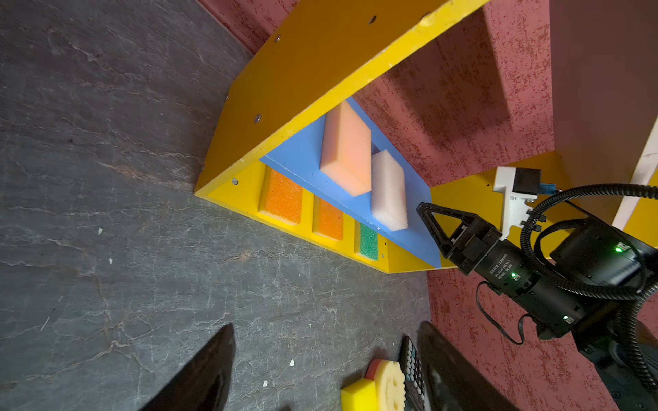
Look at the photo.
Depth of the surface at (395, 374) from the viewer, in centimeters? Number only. 48.2
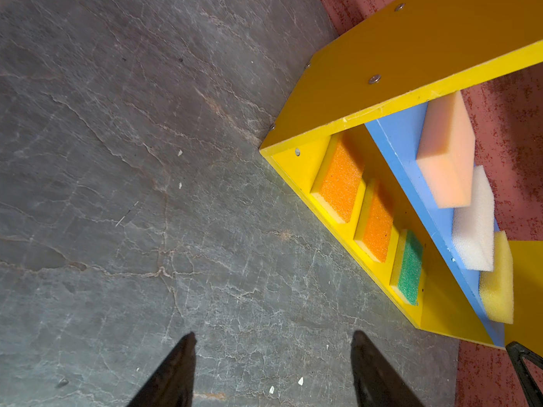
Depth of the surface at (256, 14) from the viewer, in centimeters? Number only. 32.9
